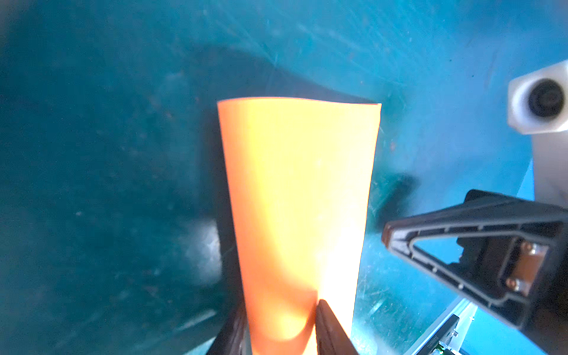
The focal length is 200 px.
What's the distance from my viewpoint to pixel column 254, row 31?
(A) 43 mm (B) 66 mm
B
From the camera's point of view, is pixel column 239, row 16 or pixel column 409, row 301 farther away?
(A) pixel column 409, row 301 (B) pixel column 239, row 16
A
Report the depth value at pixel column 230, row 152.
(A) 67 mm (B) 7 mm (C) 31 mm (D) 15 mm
A
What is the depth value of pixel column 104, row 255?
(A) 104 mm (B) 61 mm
B
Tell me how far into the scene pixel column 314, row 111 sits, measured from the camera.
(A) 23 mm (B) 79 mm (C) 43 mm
B
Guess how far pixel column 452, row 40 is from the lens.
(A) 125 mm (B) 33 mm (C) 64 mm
A
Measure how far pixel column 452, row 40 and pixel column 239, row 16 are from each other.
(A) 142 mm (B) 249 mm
A
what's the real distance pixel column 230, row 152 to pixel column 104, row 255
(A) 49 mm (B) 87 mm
A
